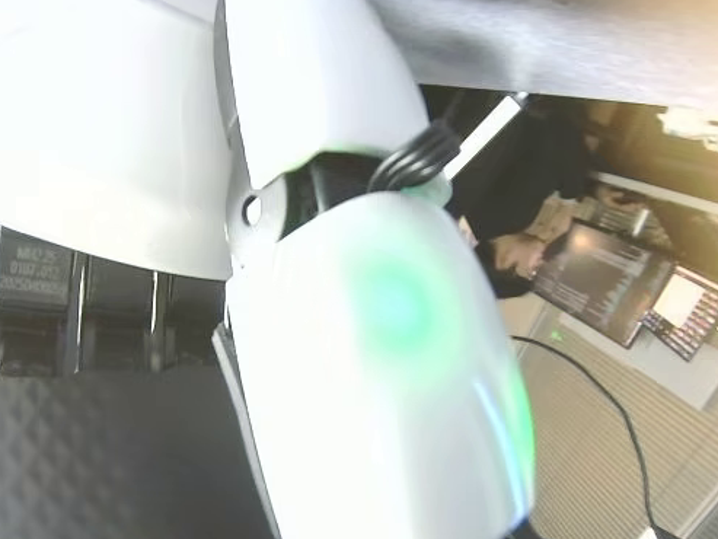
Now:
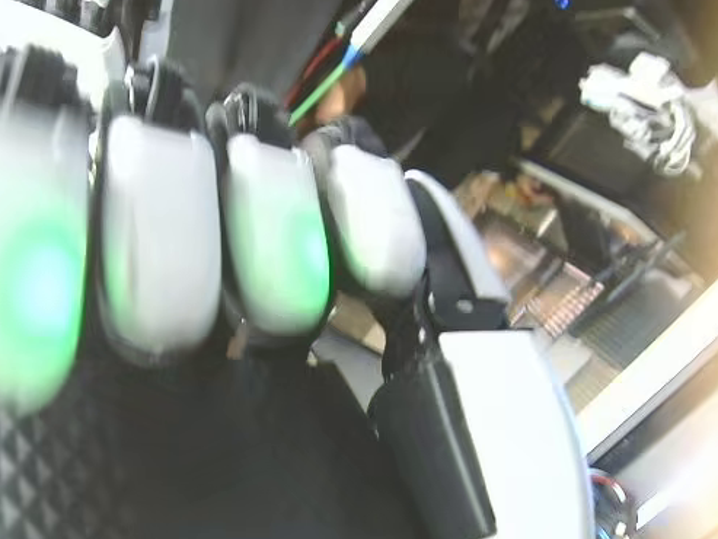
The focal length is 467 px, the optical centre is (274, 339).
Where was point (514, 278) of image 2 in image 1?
[621, 293]
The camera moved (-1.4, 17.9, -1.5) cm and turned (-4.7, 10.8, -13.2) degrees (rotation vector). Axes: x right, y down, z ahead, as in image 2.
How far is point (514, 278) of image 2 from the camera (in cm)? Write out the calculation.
In image 1: (621, 293)
Lens distortion: too large to triangulate
Depth ≈ 174.1 cm
